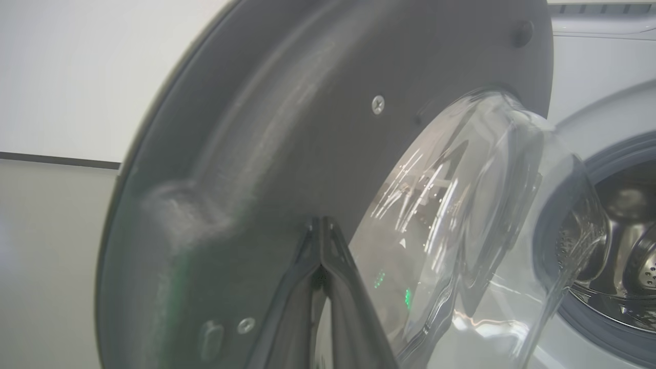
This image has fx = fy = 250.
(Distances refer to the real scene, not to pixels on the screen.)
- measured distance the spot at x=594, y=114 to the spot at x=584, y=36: 10 centimetres
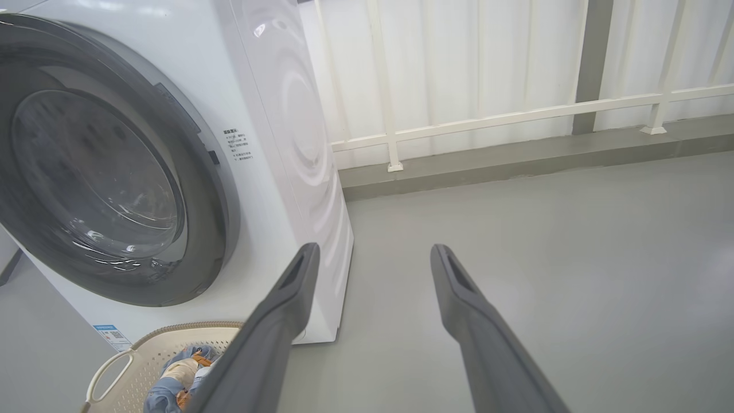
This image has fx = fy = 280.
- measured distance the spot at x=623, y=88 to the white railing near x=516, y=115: 45 centimetres
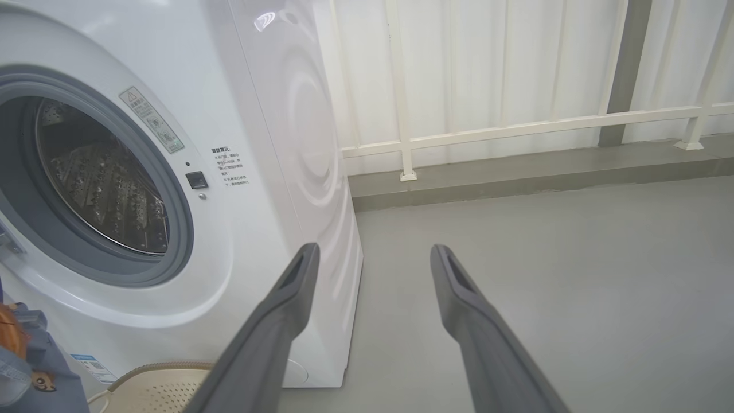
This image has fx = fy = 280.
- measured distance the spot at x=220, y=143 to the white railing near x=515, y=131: 118 centimetres
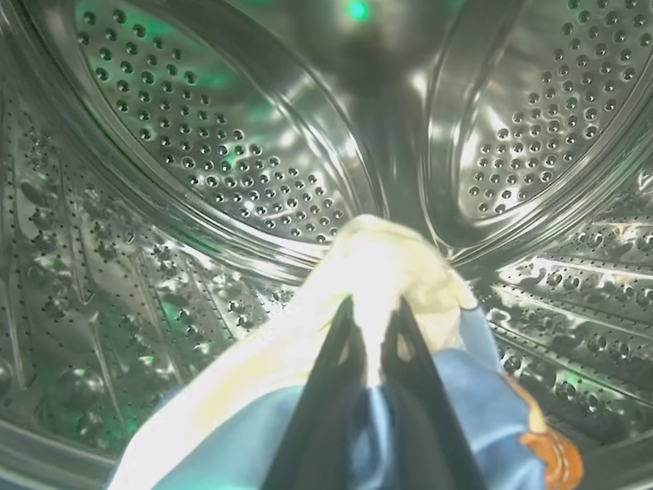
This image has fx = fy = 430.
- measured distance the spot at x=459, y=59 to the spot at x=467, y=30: 2 centimetres
